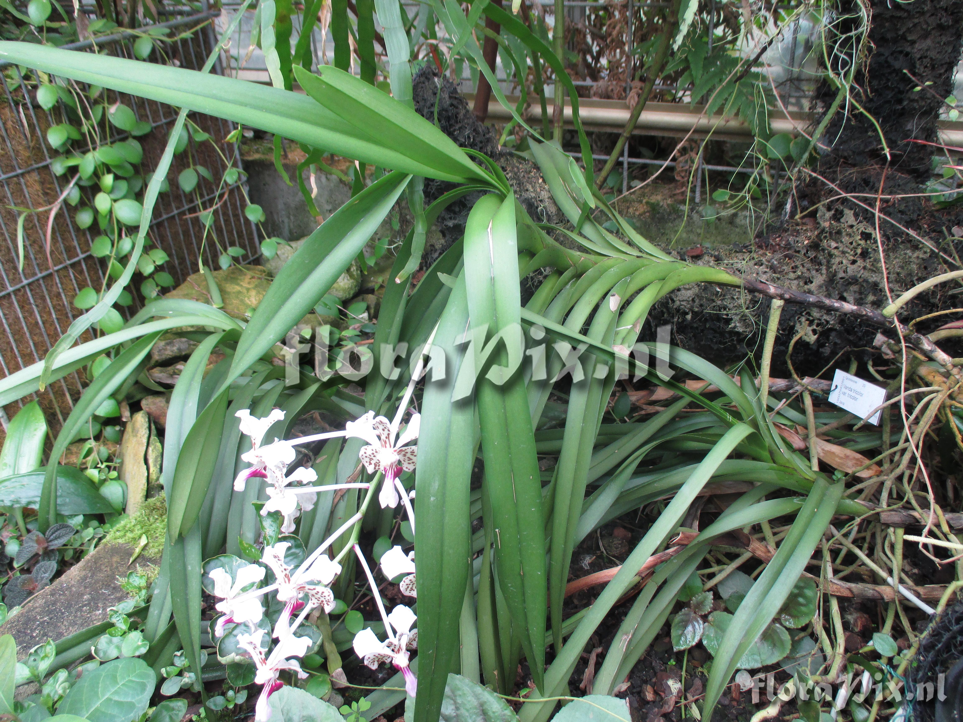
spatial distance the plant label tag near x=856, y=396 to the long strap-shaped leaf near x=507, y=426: 0.419 meters
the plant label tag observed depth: 0.680 meters
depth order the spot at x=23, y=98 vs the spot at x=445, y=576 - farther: the spot at x=23, y=98
